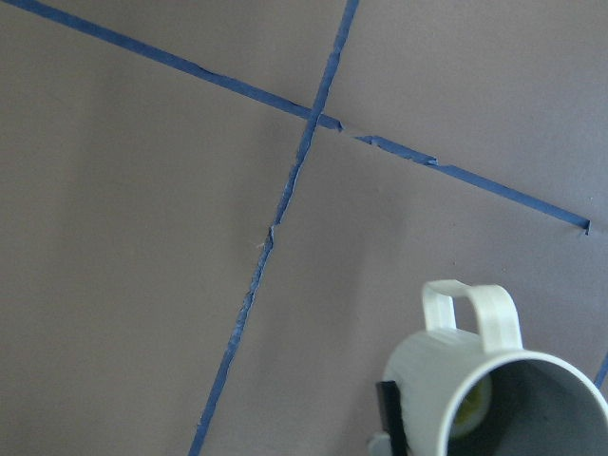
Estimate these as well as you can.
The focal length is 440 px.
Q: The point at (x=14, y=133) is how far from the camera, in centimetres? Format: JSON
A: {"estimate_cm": 37}
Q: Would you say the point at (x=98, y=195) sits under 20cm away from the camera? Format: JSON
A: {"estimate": false}
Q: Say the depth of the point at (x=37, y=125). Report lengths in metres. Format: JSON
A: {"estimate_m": 0.37}
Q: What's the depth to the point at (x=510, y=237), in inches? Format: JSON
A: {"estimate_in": 17}
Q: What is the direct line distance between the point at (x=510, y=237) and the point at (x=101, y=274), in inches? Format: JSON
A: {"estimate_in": 15}
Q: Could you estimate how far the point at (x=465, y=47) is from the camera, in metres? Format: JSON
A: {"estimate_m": 0.41}
